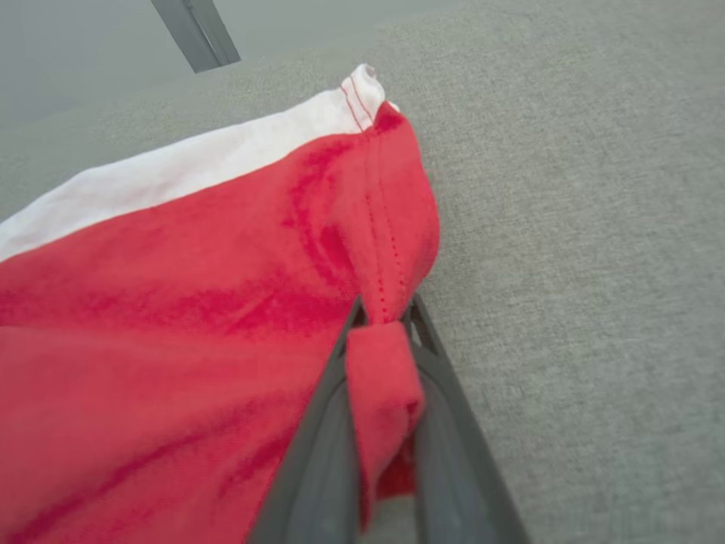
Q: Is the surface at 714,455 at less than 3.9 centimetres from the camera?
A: nope
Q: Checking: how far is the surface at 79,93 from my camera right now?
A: The surface at 79,93 sits about 56.7 centimetres away.
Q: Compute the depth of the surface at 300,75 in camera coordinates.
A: 23.0 centimetres or so.
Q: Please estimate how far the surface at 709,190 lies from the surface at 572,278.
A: Roughly 6.6 centimetres in a straight line.
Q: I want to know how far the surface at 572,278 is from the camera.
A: It's roughly 12.1 centimetres from the lens.
